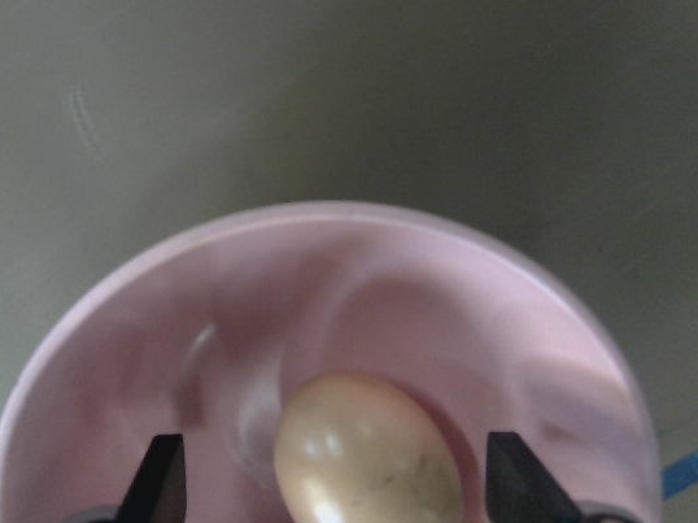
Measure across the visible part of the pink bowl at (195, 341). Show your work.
Physical size ≈ 13.2 cm
Edge pixels: (21, 376), (631, 376)
Apparent size = 631 - 21 = 610 px
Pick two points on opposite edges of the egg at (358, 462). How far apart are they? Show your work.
Physical size ≈ 4.5 cm
Edge pixels: (274, 462), (454, 462)
Apparent size = 454 - 274 = 180 px
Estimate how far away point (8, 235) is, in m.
0.163
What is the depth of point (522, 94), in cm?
15.9
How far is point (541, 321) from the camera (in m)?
0.127
